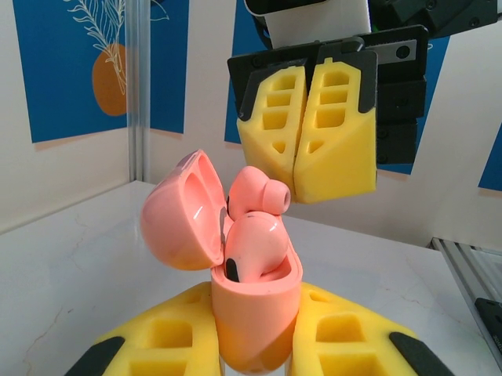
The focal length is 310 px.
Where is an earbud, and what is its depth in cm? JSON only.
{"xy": [256, 244], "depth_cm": 6.9}
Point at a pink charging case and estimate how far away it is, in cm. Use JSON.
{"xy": [187, 223], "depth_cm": 6.2}
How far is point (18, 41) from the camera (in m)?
0.488
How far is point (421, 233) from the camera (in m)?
0.660
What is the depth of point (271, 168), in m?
0.111
